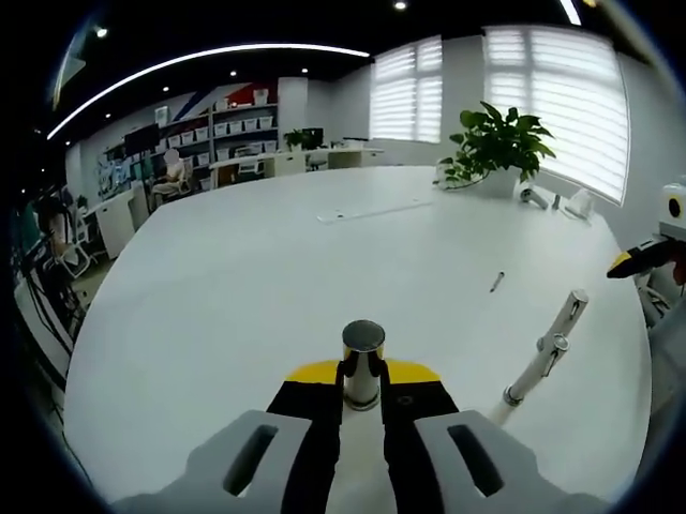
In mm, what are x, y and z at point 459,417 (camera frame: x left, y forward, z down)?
(-32, 55, 50)

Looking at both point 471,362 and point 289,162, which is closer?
point 471,362

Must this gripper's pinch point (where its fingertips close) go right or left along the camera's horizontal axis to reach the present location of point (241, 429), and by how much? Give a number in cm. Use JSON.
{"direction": "left", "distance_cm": 3.7}

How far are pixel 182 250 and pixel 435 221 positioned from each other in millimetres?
466

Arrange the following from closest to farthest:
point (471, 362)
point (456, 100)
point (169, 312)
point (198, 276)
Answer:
point (471, 362) < point (169, 312) < point (198, 276) < point (456, 100)

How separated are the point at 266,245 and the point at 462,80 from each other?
3.074 m

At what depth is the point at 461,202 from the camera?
55.3cm

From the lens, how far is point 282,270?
258 millimetres

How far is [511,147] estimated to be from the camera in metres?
0.583

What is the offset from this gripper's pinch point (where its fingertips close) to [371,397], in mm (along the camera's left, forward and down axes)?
(-4, 4, 24)

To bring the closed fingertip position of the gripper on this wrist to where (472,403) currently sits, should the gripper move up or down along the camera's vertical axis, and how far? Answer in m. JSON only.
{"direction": "down", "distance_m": 0.040}

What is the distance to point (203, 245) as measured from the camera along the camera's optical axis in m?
0.311

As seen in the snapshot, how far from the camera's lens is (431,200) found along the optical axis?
0.544 meters

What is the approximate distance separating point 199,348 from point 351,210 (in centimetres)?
37.2

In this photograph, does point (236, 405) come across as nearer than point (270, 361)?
Yes

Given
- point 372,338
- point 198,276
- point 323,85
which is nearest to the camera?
point 372,338

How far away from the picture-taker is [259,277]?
0.796 feet

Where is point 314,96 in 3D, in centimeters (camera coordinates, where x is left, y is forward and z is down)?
(101.0, 416.2, -381.7)

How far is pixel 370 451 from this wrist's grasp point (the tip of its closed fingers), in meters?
0.055

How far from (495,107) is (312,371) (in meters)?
2.884

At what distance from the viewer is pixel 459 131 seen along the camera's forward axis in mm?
2277

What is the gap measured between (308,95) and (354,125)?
145.6 centimetres

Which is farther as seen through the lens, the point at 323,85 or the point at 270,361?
the point at 323,85

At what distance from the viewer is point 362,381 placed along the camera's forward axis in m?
0.110

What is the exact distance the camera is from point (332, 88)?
4263mm

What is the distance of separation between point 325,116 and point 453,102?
3400mm

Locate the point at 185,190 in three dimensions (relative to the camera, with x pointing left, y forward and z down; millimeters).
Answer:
(2992, 2949, -1245)
